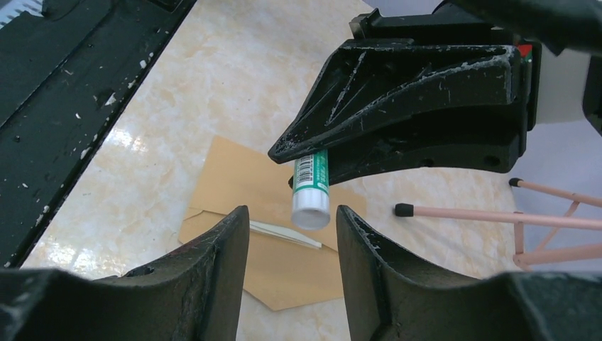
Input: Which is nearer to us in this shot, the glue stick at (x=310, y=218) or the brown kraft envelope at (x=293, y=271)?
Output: Closer: the glue stick
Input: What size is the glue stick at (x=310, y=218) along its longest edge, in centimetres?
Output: Best guess, 4.0 cm.
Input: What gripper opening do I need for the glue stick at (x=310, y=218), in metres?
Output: 0.018 m, roughly.
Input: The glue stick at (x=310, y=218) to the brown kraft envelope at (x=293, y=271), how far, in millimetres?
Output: Around 200 mm.
